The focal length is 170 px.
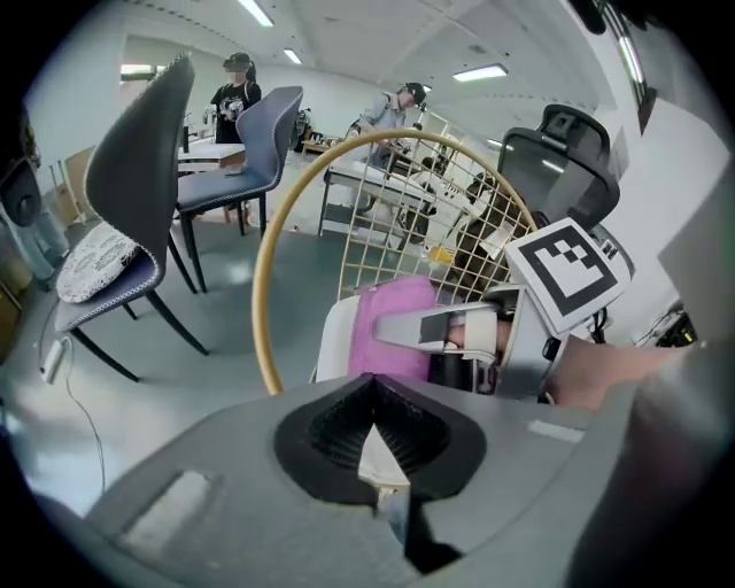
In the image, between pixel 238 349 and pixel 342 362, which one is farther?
pixel 238 349

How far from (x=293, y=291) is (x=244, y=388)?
1.544ft

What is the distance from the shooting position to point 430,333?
11.8 centimetres

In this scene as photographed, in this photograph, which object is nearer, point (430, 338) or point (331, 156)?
point (430, 338)

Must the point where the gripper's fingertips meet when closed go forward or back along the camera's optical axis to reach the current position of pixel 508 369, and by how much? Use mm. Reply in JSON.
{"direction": "back", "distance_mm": 39}

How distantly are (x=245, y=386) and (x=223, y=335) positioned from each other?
221 mm

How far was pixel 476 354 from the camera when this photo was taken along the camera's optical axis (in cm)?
9.9

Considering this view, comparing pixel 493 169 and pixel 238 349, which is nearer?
pixel 493 169

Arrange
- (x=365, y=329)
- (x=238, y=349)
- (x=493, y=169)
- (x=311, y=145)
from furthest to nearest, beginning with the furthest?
(x=311, y=145) > (x=238, y=349) > (x=493, y=169) > (x=365, y=329)

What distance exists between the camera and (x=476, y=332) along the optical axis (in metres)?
0.10

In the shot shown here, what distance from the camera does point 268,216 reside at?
122.9cm

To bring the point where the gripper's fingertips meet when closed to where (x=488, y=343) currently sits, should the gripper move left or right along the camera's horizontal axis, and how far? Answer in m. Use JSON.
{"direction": "right", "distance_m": 0.067}

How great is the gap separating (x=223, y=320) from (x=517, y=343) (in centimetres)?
84.9

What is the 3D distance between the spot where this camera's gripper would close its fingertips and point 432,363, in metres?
0.06

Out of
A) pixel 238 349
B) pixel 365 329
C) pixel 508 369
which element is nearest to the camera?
pixel 508 369

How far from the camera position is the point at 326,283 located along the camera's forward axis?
901 mm

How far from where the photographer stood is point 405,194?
102.2 centimetres

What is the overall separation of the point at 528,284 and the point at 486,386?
84 millimetres

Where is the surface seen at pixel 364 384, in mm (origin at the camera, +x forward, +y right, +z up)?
(93, -4, -54)

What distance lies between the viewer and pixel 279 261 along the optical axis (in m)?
0.89

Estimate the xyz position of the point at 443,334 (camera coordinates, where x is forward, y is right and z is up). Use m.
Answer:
(0.111, 0.050, -0.030)

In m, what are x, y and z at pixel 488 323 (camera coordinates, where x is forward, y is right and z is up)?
(0.099, 0.076, -0.021)

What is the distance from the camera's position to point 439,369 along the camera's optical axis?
0.14 m

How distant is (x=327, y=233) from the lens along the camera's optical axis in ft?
4.09

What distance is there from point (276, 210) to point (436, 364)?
0.641ft

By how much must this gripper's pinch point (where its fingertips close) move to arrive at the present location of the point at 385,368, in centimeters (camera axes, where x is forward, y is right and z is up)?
(3.7, 0.5, -1.6)

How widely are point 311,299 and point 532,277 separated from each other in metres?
0.82
